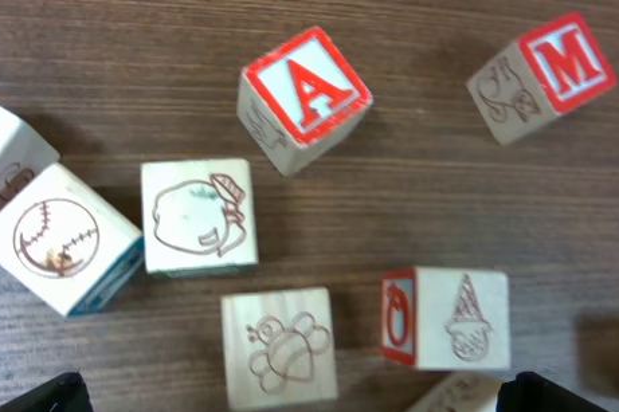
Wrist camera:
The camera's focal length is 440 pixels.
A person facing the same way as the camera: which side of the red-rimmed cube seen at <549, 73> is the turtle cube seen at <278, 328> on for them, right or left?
left
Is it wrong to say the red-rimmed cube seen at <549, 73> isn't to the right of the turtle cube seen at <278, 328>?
yes
